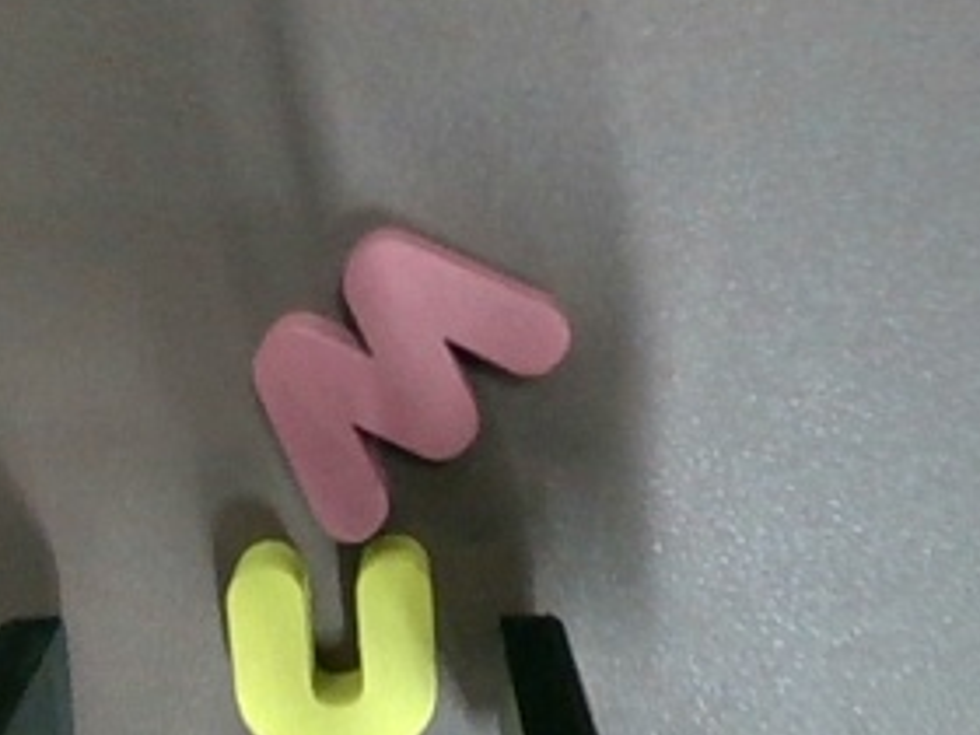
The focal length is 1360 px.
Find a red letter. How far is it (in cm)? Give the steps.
Pixel: (400, 362)
Edges: (289, 459), (492, 271)
Size in the image = √((492 − 289)² + (459 − 271)²) = 277 px
Physical size ≈ 3.1 cm
Depth = focal length × physical size ÷ size in the image = 1360 × 3.1 ÷ 277 = 15.2 cm
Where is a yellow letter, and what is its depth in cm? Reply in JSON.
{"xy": [334, 656], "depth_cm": 16.0}
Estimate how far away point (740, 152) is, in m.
0.153
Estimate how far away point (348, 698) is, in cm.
15.6
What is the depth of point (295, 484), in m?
0.159
